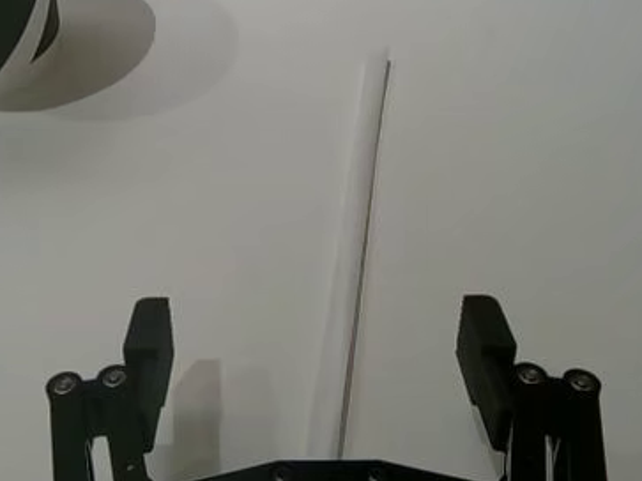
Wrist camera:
[request] Kindly provide the distance between pixel (313, 87) and pixel (460, 271). (in inches) Don't use digits.
[reply] Four inches.
[request] Estimate how far from the lens pixel (41, 310) is. (in inches) Don't use digits.
[reply] Eight inches.
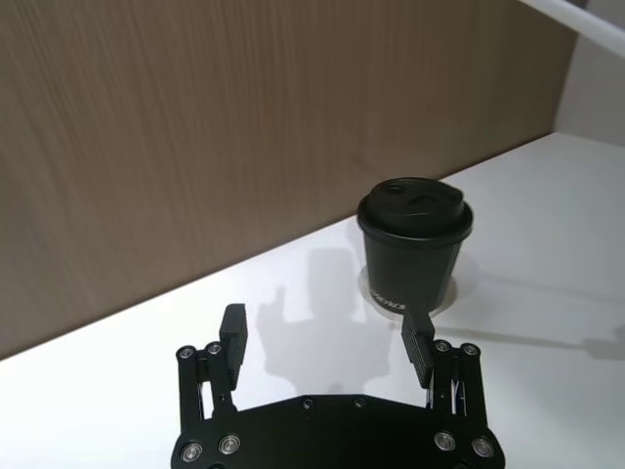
[request] Kindly provide the distance between pixel (248, 40) and the cup at (415, 252). (in inches) Don't use digits.
[reply] Nine inches.
[request] Estimate how far from the lens the cup at (415, 252) is. (in inches) Don't use digits.
[reply] Eleven inches.
